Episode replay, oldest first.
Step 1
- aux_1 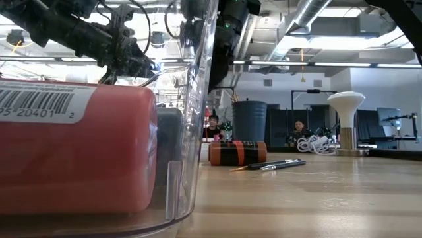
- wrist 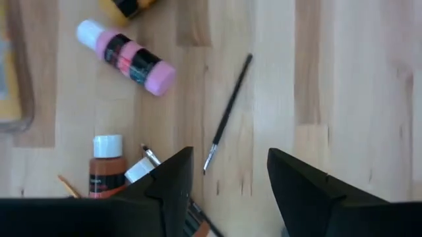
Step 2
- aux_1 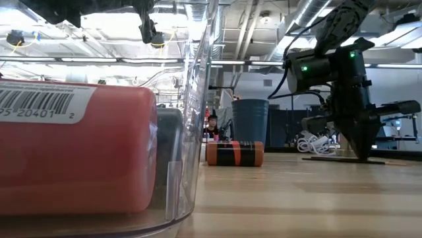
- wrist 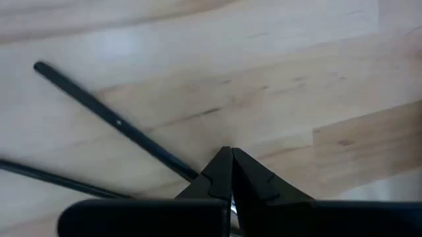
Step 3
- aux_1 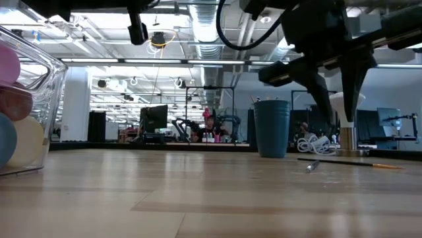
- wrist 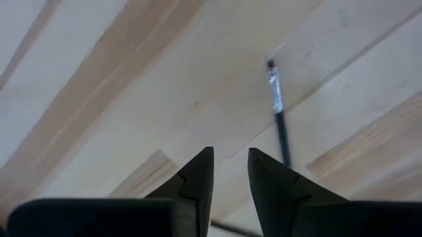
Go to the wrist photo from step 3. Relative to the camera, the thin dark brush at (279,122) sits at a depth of 16.0 centimeters.
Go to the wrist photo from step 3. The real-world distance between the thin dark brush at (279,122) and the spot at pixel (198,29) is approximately 8.8 centimeters.
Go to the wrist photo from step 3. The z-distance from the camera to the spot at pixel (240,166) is 17.6 centimeters.
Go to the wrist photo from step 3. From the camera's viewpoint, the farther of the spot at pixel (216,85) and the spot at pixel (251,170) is the spot at pixel (216,85).
